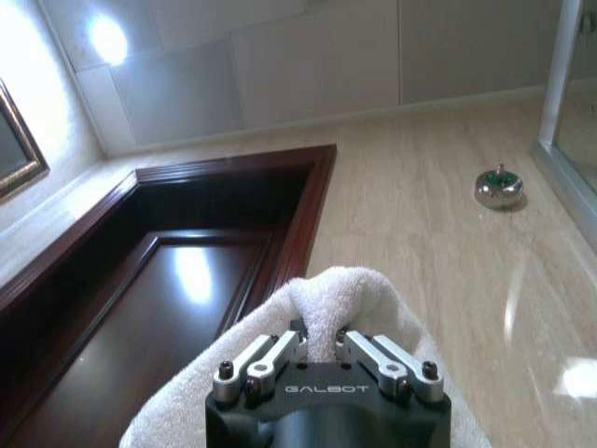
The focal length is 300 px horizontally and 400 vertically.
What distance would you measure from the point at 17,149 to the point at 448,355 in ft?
4.993

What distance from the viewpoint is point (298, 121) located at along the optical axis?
1.218 m

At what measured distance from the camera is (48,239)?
1.051 m

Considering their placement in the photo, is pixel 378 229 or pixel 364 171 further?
pixel 364 171

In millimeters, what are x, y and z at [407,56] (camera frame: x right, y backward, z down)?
(360, -1027, -435)

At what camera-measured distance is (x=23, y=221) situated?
1192 mm

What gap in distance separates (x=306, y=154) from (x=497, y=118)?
1.971 feet

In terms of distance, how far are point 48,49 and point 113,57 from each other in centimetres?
27.2

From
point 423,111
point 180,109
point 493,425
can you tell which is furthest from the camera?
point 180,109

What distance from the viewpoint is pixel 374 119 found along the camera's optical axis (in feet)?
3.679

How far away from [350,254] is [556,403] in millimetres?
370

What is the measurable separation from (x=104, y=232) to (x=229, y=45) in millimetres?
678

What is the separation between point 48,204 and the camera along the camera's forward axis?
4.135ft

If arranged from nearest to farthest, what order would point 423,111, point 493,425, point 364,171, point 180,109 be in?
point 493,425
point 364,171
point 423,111
point 180,109

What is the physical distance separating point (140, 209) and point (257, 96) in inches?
22.11

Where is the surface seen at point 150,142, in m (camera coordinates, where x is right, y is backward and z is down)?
(-0.718, -1.437, -0.303)

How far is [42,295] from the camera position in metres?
0.826

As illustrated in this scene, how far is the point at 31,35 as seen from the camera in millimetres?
1237

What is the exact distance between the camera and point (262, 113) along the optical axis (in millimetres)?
1240

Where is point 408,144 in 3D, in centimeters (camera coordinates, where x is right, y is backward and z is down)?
(33.1, -93.7, -19.3)

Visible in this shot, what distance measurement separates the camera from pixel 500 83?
0.993 metres

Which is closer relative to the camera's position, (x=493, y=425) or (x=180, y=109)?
(x=493, y=425)

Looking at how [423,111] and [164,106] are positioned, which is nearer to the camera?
[423,111]
